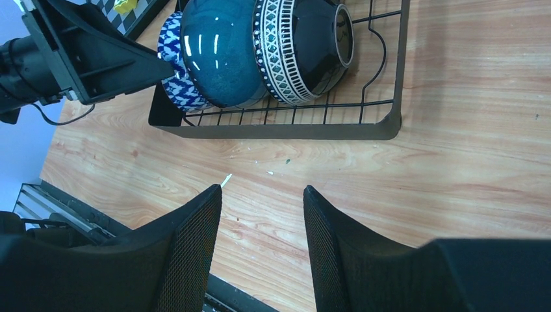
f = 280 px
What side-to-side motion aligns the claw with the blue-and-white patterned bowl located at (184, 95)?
Just about 9.1 centimetres left.
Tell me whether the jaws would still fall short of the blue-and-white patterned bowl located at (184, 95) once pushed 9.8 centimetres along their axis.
yes
